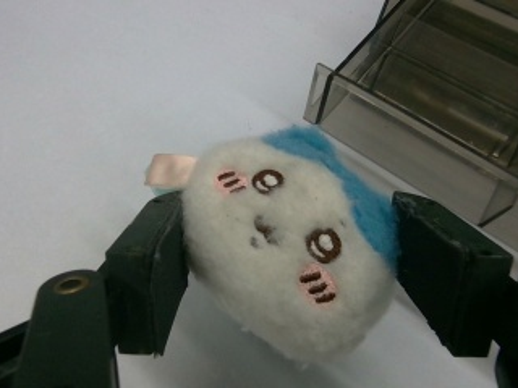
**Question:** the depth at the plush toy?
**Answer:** Maybe 2.7 inches.

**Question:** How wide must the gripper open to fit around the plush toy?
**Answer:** 1.7 inches, roughly.

